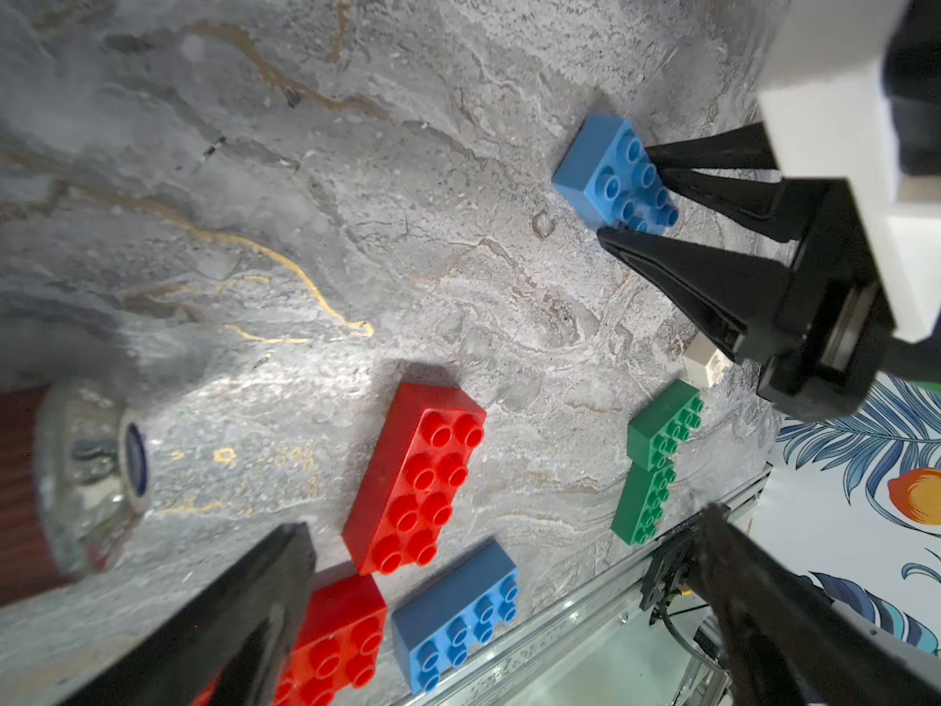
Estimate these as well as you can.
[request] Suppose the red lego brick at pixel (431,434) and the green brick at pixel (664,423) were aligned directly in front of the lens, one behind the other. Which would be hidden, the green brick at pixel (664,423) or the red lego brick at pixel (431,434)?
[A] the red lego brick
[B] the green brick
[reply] B
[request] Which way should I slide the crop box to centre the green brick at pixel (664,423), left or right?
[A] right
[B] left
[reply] A
